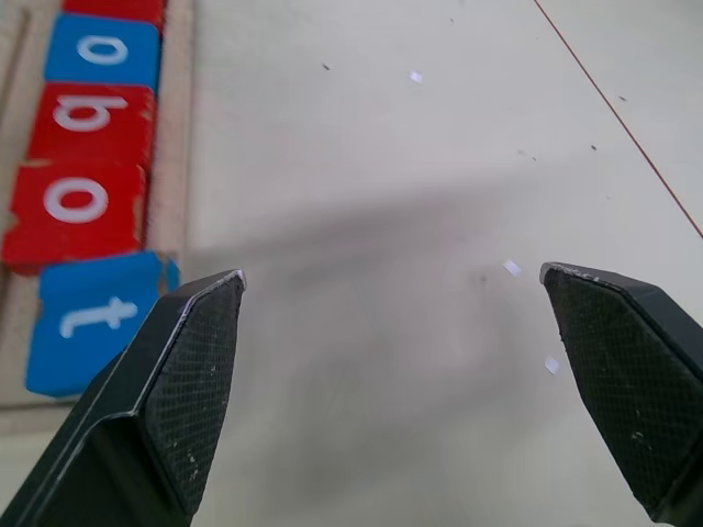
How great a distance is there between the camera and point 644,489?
6.8 centimetres

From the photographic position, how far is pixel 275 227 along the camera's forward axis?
0.410 ft

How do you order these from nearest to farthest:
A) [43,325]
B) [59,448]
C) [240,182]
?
[59,448] < [43,325] < [240,182]

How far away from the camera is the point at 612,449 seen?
0.077 m

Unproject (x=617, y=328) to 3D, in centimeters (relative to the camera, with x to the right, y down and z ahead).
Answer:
(4.7, 1.1, 7.4)

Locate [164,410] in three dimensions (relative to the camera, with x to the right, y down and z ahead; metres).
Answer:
(-0.026, 0.021, 0.061)

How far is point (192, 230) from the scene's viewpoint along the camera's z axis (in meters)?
0.118

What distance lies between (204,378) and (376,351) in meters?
0.051

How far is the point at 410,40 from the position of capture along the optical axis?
0.178 meters

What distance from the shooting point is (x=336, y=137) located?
14.6 cm

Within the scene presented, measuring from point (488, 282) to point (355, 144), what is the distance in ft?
0.206

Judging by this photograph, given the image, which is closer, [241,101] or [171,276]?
[171,276]

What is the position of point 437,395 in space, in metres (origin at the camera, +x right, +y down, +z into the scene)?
(0.023, 0.034, 0.109)

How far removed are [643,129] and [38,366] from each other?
0.736ft

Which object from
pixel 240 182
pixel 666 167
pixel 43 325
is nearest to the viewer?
pixel 43 325

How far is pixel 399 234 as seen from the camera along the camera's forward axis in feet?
0.436

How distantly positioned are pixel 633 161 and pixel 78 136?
7.65 inches

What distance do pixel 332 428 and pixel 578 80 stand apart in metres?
0.181

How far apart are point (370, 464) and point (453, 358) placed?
0.113 ft

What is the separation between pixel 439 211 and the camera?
0.458ft

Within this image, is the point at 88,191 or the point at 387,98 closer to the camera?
the point at 88,191

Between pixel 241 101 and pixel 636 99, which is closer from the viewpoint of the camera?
pixel 241 101

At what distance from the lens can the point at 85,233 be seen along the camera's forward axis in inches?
4.14
